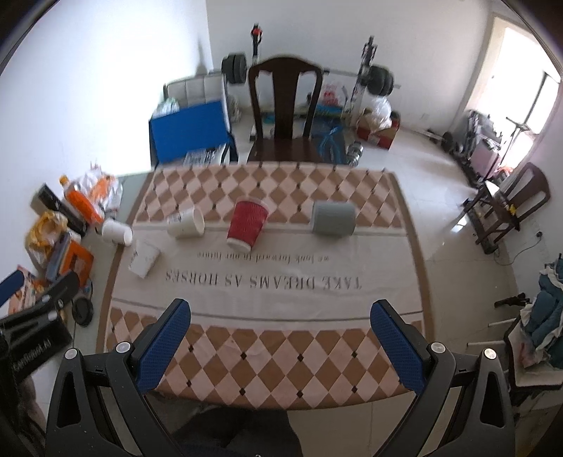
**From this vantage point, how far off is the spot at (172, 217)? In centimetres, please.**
52.5 centimetres

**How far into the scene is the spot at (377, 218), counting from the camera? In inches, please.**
23.5 inches

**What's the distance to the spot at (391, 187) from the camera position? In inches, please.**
26.2 inches

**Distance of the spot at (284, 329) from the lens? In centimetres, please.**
45.0 centimetres

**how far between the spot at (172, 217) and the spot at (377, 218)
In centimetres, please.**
57.9 centimetres

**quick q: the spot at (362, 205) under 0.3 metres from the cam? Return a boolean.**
false

